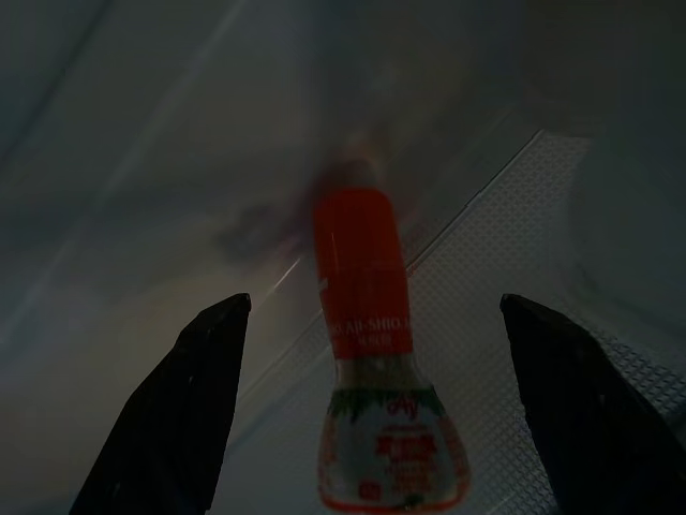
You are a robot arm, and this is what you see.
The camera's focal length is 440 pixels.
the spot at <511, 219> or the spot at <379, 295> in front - the spot at <379, 295>
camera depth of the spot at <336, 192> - 14.2 centimeters
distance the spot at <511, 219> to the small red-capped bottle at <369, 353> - 7.5 centimeters
